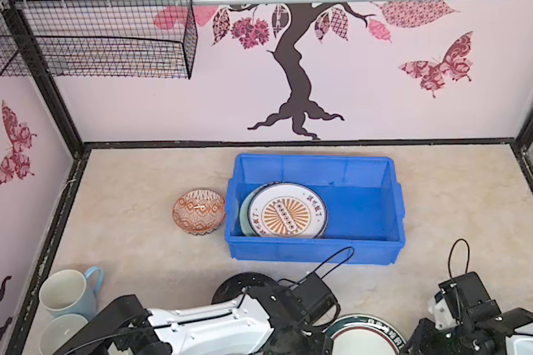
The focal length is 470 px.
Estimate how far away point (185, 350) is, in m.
0.50
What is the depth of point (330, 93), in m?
1.18
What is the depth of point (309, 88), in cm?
116.5
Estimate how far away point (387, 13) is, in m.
1.01
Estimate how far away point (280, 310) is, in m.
0.65
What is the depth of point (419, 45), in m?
1.07
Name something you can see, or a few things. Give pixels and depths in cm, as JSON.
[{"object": "black wire basket", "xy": [33, 37], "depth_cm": 99.4}]
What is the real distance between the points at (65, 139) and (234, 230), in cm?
53.7
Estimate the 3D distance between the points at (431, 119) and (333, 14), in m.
0.41
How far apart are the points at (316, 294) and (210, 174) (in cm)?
55.8
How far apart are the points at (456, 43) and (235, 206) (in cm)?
63.0
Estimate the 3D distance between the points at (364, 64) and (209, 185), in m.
0.47
